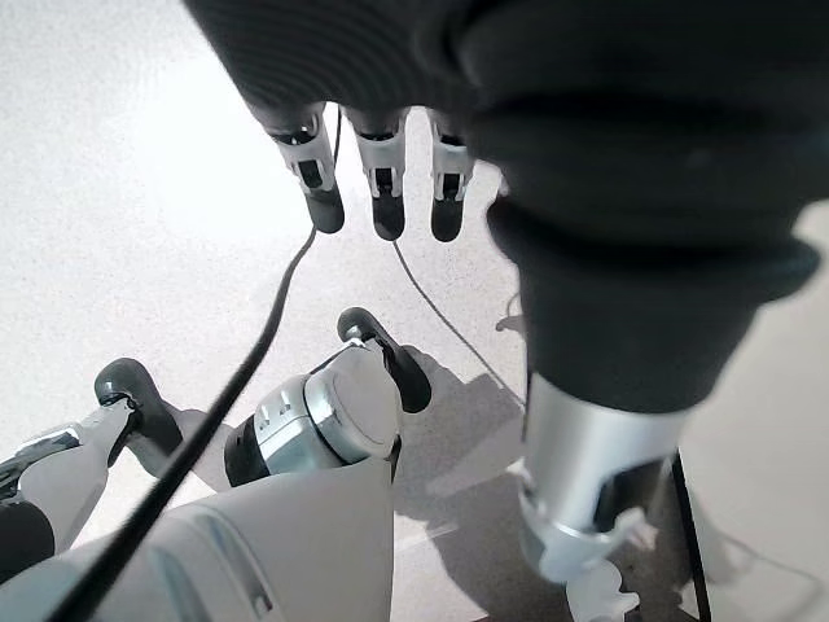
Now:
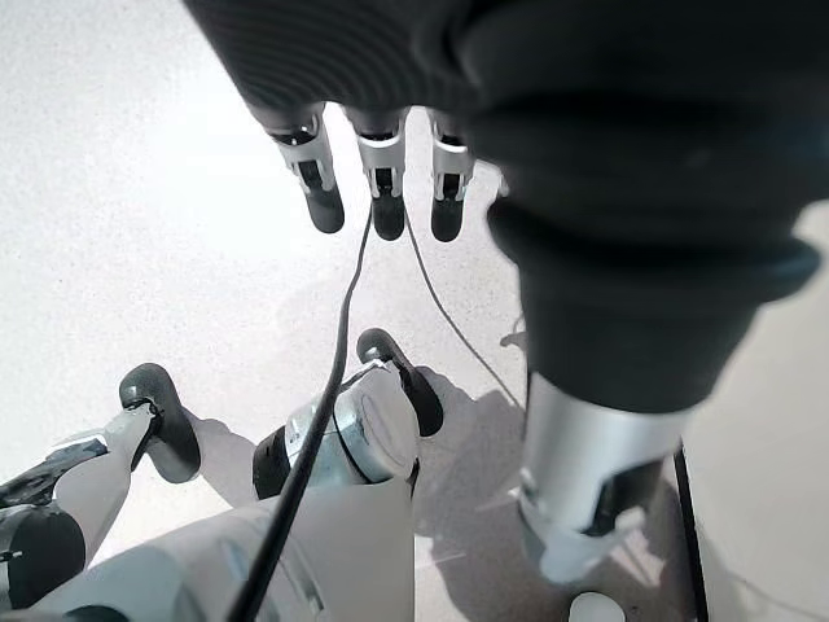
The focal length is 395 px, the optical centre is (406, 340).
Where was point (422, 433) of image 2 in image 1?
[408, 410]
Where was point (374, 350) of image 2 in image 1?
[355, 329]
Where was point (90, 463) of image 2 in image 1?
[59, 455]
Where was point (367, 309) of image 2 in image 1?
[344, 288]
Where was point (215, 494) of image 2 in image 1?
[204, 486]
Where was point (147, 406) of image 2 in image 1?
[124, 401]
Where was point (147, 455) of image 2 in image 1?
[128, 450]
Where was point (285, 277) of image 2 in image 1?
[257, 260]
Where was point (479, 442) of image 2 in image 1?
[468, 416]
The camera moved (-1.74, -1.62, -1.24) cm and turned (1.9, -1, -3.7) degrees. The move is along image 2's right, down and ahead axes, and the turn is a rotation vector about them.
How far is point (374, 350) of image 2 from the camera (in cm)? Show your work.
Match in image 1: (355, 329)
Lens distortion: small
With the camera's turn undone = (355, 329) rotated by (-1.9, 1, 3.7) degrees = (362, 339)
Parallax in x = 362 − 374 = -12 px
Pixels from centre = 362 − 406 = -44 px
Depth = (focal length × move right − pixels from centre × move ahead) / parallax = (395 × (-1.74) − (-44) × (-1.24)) / (-12) = (-687.3 − 54.56) / (-12) = -741.86 / (-12) = 61.8 cm
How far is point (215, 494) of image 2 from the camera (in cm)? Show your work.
Match in image 1: (204, 486)
Lens distortion: small
With the camera's turn undone = (204, 486) rotated by (-1.9, 1, 3.7) degrees = (201, 486)
Parallax in x = 201 − 215 = -14 px
Pixels from centre = 201 − 406 = -205 px
Depth = (focal length × move right − pixels from centre × move ahead) / parallax = (395 × (-1.74) − (-205) × (-1.24)) / (-14) = (-687.3 − 254.2) / (-14) = -941.5 / (-14) = 67.2 cm
